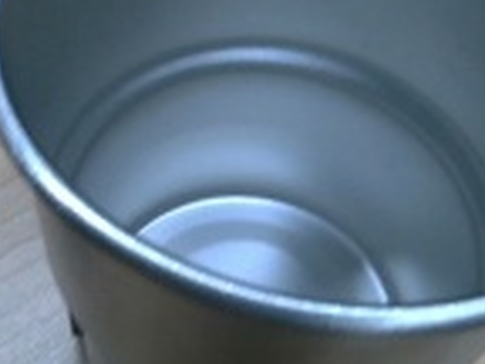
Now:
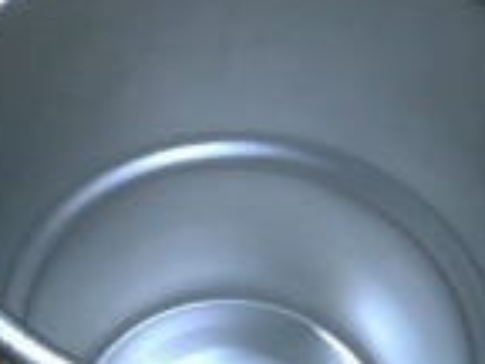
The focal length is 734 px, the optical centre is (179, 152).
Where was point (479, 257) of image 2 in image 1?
moved
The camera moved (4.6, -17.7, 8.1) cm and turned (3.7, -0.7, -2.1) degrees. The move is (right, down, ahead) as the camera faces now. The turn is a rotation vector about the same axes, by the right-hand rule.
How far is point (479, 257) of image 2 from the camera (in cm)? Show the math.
Match in image 1: it moved, so can't triangulate
Depth: about 9.8 cm
